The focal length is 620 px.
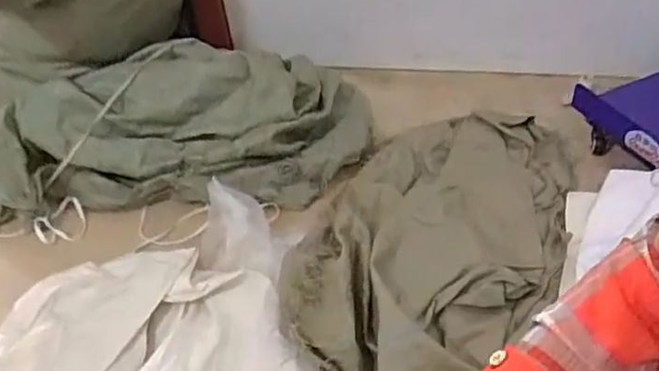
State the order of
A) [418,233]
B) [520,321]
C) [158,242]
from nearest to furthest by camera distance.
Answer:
[520,321]
[418,233]
[158,242]

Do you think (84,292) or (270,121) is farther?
(270,121)

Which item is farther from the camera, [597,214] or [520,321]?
[597,214]

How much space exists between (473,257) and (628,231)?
0.269 m

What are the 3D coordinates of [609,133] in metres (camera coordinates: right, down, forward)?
(0.581, -0.109, 1.247)

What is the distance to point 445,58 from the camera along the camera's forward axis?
61.29 inches

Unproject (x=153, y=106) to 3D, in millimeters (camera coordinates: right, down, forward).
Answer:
(-317, -142, 1178)

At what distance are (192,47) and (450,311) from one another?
29.72 inches

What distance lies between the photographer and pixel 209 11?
1.511 m

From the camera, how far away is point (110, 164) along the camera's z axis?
1231mm

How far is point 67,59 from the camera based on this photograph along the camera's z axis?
1291mm

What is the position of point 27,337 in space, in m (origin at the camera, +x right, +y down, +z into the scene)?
(-0.420, 0.213, 0.895)

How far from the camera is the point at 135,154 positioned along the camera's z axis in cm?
122.2

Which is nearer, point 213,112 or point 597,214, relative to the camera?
point 597,214

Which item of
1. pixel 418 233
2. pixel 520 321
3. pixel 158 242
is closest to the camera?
pixel 520 321

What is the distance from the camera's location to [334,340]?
85.1 centimetres

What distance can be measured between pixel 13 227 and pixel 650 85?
134.5cm

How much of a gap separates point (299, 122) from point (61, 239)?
0.484 m

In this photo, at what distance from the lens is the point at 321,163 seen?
47.33 inches

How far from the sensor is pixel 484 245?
1032 mm

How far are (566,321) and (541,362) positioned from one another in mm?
28

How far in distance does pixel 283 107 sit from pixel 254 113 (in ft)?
0.188

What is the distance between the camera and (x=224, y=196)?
1082 millimetres
